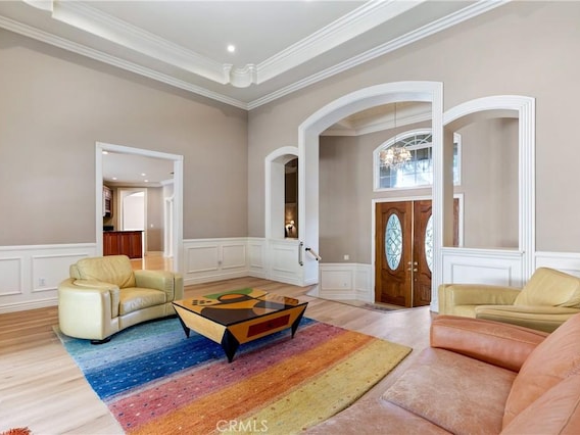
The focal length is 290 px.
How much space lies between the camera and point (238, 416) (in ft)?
6.18

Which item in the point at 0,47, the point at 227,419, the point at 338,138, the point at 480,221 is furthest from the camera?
the point at 338,138

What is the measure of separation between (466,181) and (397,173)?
1.50m

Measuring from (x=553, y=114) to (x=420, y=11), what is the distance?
6.33 feet

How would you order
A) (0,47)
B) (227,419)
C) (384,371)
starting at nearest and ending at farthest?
(227,419) < (384,371) < (0,47)

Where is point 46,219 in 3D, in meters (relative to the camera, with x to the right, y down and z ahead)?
(-3.46, 0.02, 4.19)

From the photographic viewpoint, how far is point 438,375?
4.99ft

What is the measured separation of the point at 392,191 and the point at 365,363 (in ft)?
16.6

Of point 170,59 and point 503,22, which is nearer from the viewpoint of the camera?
point 503,22

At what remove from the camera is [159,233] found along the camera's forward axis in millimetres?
13070

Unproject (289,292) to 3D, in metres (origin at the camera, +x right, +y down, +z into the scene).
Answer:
(-0.01, 1.25, 4.92)

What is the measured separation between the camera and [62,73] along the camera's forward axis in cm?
430

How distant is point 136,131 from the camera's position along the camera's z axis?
5.02 meters

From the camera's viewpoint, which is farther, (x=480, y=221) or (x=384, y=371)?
(x=480, y=221)

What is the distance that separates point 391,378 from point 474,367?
0.88 metres

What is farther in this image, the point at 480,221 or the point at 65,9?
the point at 480,221

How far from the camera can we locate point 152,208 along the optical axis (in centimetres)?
1305

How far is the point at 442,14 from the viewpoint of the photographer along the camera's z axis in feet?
12.1

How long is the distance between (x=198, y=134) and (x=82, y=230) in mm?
2640

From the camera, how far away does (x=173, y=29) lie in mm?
4277

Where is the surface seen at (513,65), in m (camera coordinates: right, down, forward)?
(2.56, -1.74, 3.39)

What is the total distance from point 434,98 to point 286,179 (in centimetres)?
589

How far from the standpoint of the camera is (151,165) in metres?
8.75
